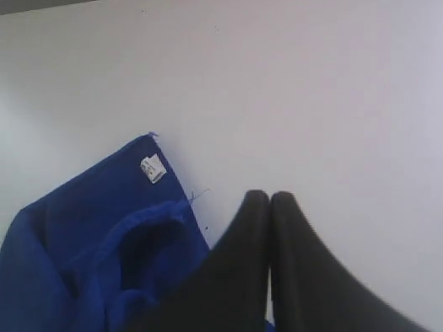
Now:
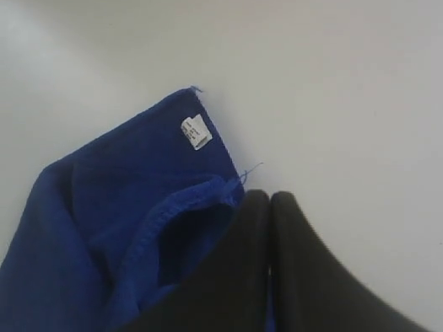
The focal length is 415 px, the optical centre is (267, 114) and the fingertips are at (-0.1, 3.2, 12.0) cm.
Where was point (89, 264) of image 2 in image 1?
[59, 282]
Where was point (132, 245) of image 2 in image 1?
[98, 251]
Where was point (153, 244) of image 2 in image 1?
[116, 253]
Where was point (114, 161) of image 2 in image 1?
[82, 197]
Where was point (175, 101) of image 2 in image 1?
[135, 145]
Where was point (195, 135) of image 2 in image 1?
[152, 171]
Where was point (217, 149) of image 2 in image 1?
[170, 181]
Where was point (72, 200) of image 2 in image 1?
[44, 233]
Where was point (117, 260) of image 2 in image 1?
[84, 267]
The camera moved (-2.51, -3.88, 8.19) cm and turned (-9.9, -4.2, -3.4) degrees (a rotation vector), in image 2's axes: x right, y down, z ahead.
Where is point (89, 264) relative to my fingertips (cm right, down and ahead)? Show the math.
Match in image 1: (59, 282)
Lens distortion: small
Without the rotation = (59, 282) rotated by (9.9, 4.2, 3.4) degrees = (98, 189)
Shift in y = 189 - 264 = -75 px
Pixels from centre = 189 - 114 = 75 px
Depth = (focal length * move down - pixels from centre * move ahead) / shift = (415 * (-3.88) - 75 * 8.19) / (-75) = (-1610.2 - 614.25) / (-75) = -2224.45 / (-75) = 29.7 cm
Right of the camera = (x - centre x) * depth / focal length = (89 - 267) * 29.7 / 415 = -12.7 cm
Down from the camera = (y - centre y) * depth / focal length = (264 - 114) * 29.7 / 415 = 10.7 cm
Offset = (right, down, depth) - fingertips = (-12.7, 10.7, 29.7) - (-0.1, 3.2, 12.0) = (-12.6, 7.5, 17.7) cm
Between the fingers? no
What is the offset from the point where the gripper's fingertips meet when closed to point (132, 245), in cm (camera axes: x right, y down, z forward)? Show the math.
Match in image 1: (98, 251)
Lens distortion: small
Without the rotation = (98, 251) rotated by (9.9, 4.2, 3.4) degrees = (133, 164)
Shift in y = 164 - 245 = -81 px
Pixels from centre = 164 - 114 = 50 px
Depth = (focal length * move down - pixels from centre * move ahead) / shift = (415 * (-3.88) - 50 * 8.19) / (-81) = (-1610.2 - 409.5) / (-81) = -2019.7 / (-81) = 24.9 cm
Right of the camera = (x - centre x) * depth / focal length = (132 - 267) * 24.9 / 415 = -8.1 cm
Down from the camera = (y - centre y) * depth / focal length = (245 - 114) * 24.9 / 415 = 7.9 cm
Offset = (right, down, depth) - fingertips = (-8.1, 7.9, 24.9) - (-0.1, 3.2, 12.0) = (-8.0, 4.7, 12.9) cm
Between the fingers? no
